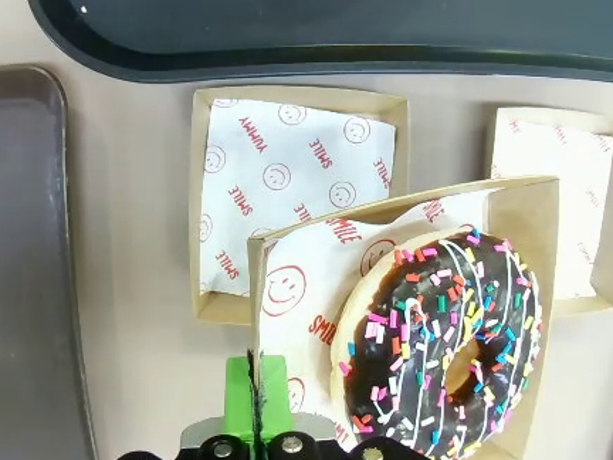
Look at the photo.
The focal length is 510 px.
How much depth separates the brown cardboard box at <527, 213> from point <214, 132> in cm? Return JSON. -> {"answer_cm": 13.6}
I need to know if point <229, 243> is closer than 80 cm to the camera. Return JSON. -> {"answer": true}
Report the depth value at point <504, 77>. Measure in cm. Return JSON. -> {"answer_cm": 33.9}
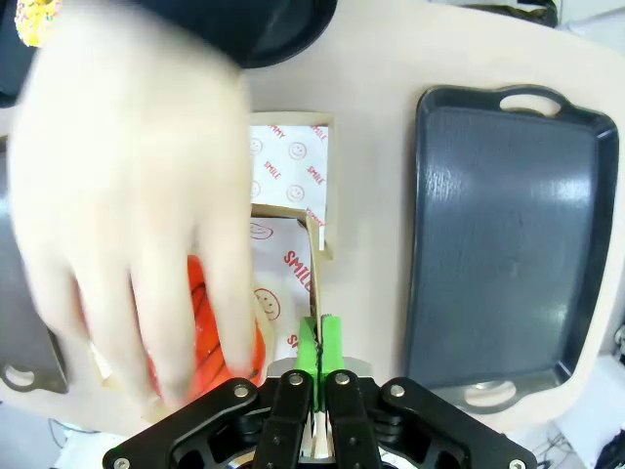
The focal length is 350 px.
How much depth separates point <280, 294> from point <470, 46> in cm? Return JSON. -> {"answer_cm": 17.1}
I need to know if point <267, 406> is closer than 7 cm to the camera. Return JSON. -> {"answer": false}
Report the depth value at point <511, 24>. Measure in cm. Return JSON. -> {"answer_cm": 30.8}
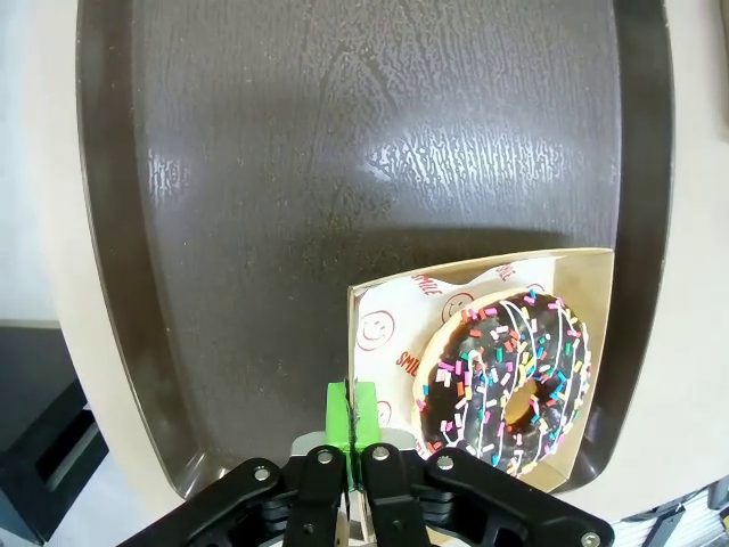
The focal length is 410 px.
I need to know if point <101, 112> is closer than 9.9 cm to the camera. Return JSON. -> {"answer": false}
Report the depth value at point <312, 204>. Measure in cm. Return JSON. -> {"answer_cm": 19.3}
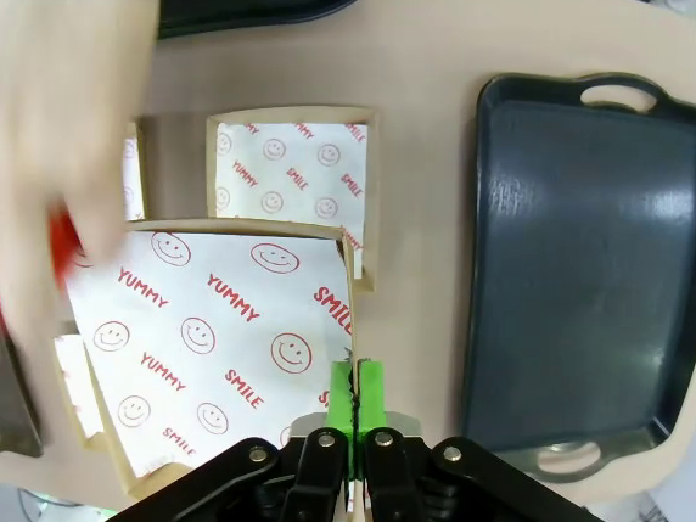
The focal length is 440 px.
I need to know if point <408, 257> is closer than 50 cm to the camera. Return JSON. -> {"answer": true}
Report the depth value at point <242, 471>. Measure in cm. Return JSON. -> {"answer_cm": 9.5}
